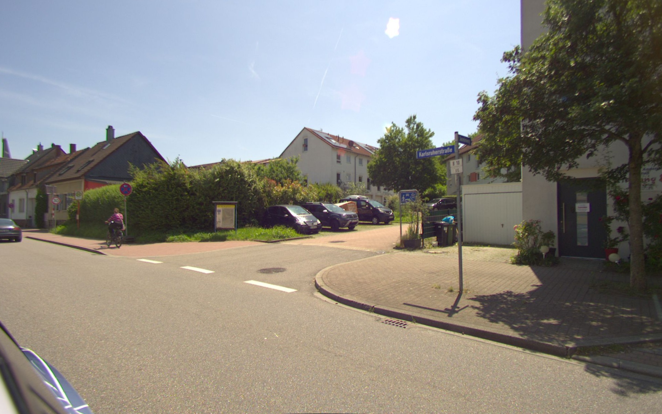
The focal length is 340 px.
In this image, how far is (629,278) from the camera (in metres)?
6.70

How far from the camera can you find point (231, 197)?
19091mm

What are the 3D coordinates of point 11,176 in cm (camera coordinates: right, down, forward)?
(-4064, -367, 4446)

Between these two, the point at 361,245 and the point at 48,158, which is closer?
the point at 361,245

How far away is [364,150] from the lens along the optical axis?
5871cm

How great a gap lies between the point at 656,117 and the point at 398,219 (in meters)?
21.8

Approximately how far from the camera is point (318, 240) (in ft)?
52.1

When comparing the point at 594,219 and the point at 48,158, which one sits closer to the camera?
the point at 594,219

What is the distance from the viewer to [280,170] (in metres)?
29.1

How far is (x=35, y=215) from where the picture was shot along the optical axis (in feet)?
131

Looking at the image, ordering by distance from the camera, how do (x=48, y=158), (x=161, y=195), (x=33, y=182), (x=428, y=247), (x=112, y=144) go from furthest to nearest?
(x=48, y=158)
(x=33, y=182)
(x=112, y=144)
(x=161, y=195)
(x=428, y=247)

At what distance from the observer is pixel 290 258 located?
1070 cm

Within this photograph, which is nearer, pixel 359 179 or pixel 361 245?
pixel 361 245

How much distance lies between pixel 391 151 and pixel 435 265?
36.0 metres

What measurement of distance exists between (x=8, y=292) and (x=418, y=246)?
36.3 feet

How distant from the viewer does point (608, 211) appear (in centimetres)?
877

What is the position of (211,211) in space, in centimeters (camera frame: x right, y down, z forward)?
(-624, 29, 1871)

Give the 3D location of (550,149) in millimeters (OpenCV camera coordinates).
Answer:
(4093, -1000, 6277)

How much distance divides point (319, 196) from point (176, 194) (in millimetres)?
10181

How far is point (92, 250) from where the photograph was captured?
14.6m

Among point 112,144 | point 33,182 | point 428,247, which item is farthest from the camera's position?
point 33,182

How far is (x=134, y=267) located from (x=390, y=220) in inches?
708

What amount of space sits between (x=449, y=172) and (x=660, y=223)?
4729 cm
